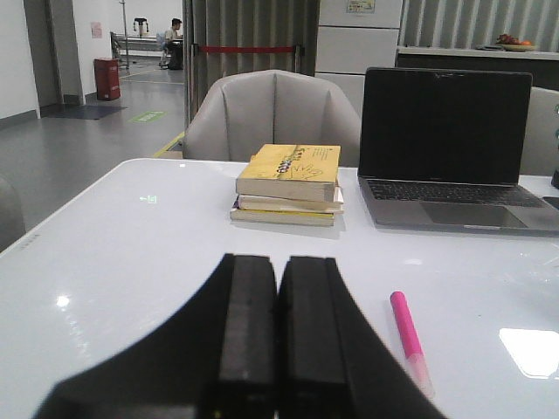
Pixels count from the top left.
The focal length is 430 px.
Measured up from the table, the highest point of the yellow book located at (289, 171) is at three inches.
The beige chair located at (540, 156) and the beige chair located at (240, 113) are thirty inches apart.
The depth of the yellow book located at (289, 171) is twenty-six inches.
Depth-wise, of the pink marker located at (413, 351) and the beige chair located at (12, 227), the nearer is the pink marker.
